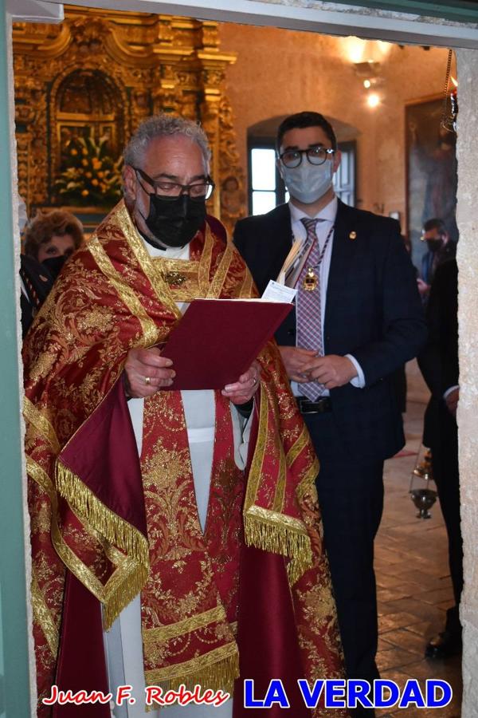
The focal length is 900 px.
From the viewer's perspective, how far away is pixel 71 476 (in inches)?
96.6

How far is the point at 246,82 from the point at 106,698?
33.0ft

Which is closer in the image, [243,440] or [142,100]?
[243,440]

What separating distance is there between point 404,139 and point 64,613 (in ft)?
35.3

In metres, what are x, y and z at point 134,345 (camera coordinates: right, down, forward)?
(-0.31, -0.04, 2.65)

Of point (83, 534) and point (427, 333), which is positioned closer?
point (83, 534)

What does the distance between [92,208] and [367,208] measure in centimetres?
441

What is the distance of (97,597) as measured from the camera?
259 cm

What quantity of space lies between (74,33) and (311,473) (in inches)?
342

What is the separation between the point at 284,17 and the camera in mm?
2045

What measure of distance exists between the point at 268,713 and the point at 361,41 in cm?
1113

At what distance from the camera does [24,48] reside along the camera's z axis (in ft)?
32.8

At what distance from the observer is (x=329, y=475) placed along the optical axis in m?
3.36

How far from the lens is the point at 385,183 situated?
41.8 ft

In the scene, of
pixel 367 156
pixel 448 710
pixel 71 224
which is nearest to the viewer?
pixel 448 710

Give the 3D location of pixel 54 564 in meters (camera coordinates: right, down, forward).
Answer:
(-0.55, 0.61, 2.67)

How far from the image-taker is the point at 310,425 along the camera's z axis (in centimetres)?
335

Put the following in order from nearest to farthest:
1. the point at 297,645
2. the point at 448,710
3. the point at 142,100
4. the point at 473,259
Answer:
the point at 473,259
the point at 297,645
the point at 448,710
the point at 142,100

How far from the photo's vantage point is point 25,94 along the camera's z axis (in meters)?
10.1

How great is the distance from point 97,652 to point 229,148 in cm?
894

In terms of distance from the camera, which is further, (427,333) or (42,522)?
(427,333)

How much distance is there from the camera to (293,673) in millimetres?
2883

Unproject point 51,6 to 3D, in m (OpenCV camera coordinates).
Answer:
(-0.40, -0.75, 1.92)
